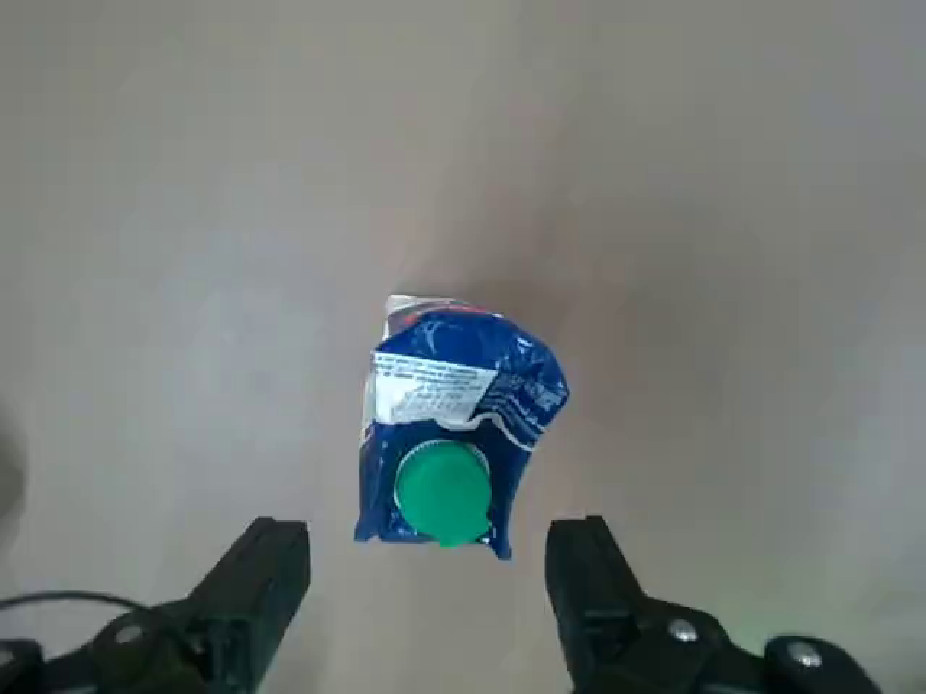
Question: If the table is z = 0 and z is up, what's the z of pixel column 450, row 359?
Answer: It's 19.1cm up.

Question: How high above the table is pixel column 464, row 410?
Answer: It's 18.5cm up.

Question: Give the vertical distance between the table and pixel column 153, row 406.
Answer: Its height is 0.0cm.

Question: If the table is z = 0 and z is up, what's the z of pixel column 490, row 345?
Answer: It's 18.6cm up.

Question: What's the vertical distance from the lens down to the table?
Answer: It's 36.4cm up.

